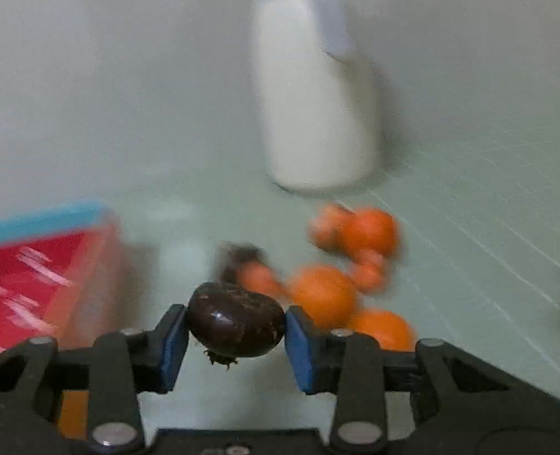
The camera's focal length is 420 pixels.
> How far away does point (x=460, y=64) sit from the point where this was shot?
Depth: 56.2 centimetres.
> Between point (x=398, y=258) and point (x=223, y=85), what's closest to the camera?
Point (x=398, y=258), I think.
> So which is further, point (x=329, y=237) or point (x=87, y=127)?
That would be point (x=87, y=127).
